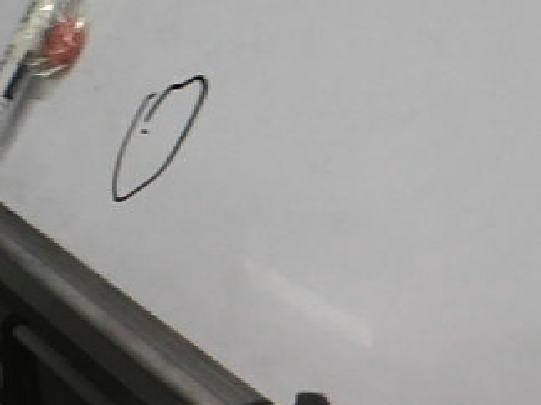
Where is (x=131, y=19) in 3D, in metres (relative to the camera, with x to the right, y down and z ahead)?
(-0.072, -0.094, 0.430)

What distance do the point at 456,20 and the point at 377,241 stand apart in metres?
0.09

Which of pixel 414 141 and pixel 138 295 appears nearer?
pixel 414 141

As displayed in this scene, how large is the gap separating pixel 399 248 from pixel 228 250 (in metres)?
0.08

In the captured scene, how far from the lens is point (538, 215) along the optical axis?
27.6cm

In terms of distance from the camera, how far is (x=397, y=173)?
1.023 ft

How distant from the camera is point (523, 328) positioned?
26.6 cm

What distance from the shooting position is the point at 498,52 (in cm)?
30.6

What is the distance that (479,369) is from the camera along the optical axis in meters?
0.27

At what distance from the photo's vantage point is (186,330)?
13.45 inches

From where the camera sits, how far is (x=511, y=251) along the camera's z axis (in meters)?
0.28

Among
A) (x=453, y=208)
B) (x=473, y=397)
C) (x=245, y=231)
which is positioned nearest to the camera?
(x=473, y=397)

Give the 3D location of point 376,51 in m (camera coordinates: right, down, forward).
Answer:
(0.043, -0.062, 0.337)

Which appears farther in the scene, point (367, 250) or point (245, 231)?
point (245, 231)

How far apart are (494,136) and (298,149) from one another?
0.273 ft

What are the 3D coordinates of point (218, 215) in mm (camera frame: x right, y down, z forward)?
(-22, 5, 354)

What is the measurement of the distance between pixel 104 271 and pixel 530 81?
20.4 centimetres

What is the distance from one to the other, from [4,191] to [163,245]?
12.2 cm

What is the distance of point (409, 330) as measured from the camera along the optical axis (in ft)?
0.94

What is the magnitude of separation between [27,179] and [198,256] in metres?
0.13

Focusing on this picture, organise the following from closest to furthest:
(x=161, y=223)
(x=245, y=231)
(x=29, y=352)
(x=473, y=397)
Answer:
1. (x=473, y=397)
2. (x=245, y=231)
3. (x=161, y=223)
4. (x=29, y=352)

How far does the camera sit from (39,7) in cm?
44.4

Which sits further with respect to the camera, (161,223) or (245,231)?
(161,223)
